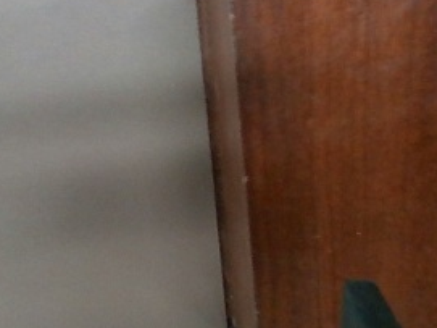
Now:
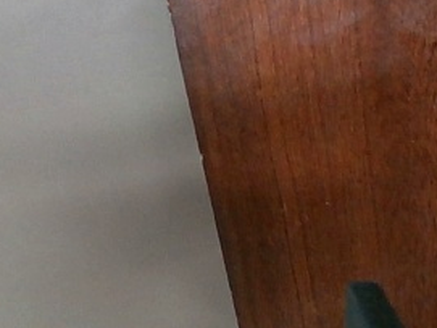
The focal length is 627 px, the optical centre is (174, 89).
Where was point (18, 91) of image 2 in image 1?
[24, 82]
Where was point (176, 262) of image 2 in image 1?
[164, 266]
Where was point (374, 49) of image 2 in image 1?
[423, 91]
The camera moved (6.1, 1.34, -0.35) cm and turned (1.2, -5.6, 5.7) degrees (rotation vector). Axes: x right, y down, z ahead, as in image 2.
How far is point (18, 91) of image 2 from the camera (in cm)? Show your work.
Same point in image 1: (24, 82)
Lens distortion: small
With the camera's turn undone = (24, 82) rotated by (-1.2, 5.6, -5.7) degrees = (88, 107)
Parallax in x = 88 - 18 = 70 px
Pixels from centre = 88 - 174 = -86 px
Depth = (focal length * move right - pixels from centre * move ahead) / parallax = (627 * 6.1 - (-86) * (-0.35)) / 70 = (3824.7 - 30.1) / 70 = 3794.6 / 70 = 54.2 cm
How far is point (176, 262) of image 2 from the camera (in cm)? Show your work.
Same point in image 1: (164, 266)
Lens distortion: small
With the camera's turn undone = (164, 266) rotated by (-1.2, 5.6, -5.7) degrees = (244, 278)
Parallax in x = 244 - 176 = 68 px
Pixels from centre = 244 - 174 = 70 px
Depth = (focal length * move right - pixels from centre * move ahead) / parallax = (627 * 6.1 - 70 * (-0.35)) / 68 = (3824.7 - (-24.5)) / 68 = 3849.2 / 68 = 56.6 cm
